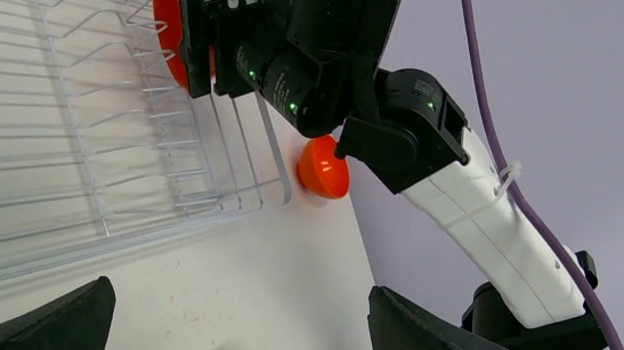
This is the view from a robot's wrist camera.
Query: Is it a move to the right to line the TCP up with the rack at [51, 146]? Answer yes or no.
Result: No
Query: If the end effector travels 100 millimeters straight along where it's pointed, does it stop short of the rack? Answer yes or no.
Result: Yes
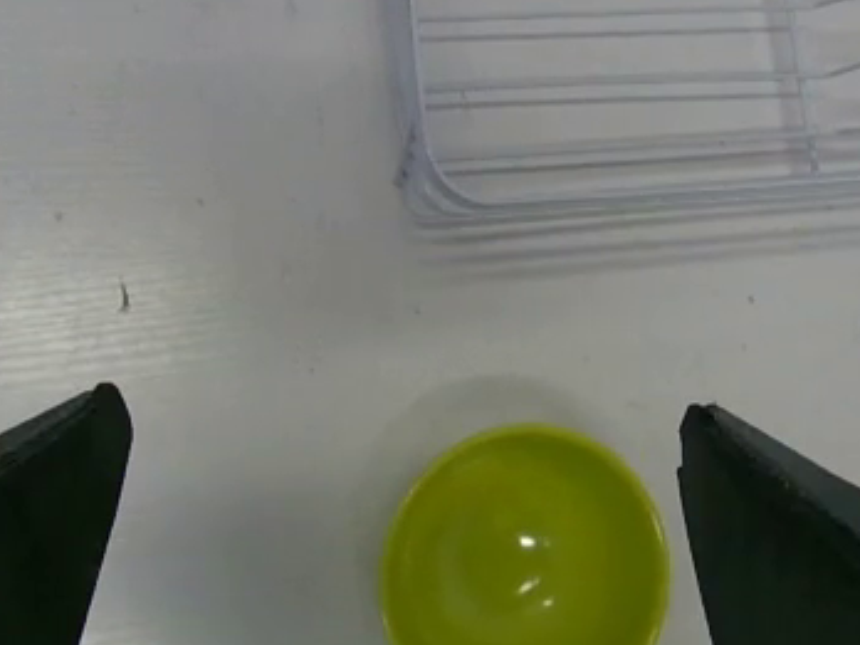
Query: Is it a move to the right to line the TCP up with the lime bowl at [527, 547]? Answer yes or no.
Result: Yes
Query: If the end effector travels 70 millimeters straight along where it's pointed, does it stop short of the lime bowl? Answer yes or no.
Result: Yes
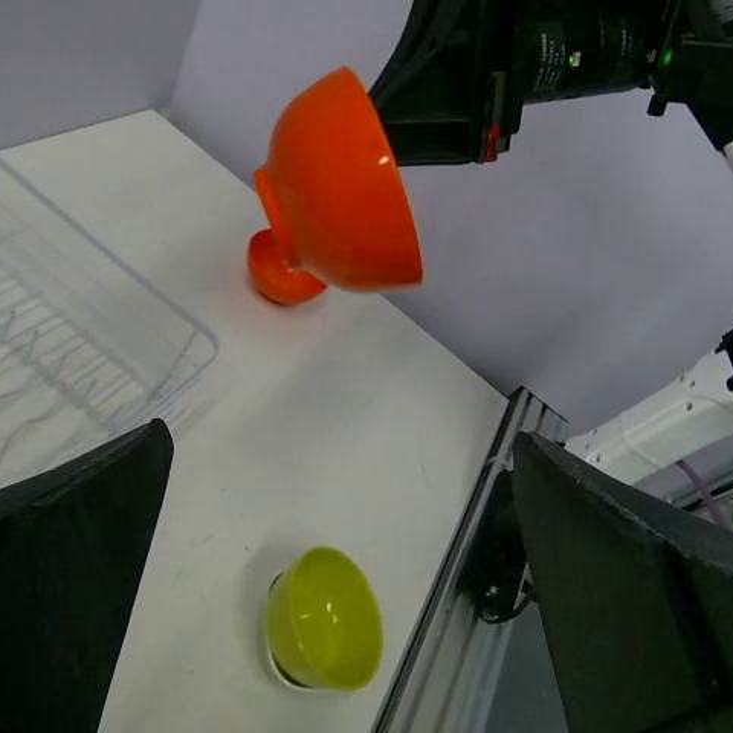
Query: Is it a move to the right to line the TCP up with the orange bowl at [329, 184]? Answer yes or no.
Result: No
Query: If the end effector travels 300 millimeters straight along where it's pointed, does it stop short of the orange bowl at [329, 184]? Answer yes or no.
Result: No
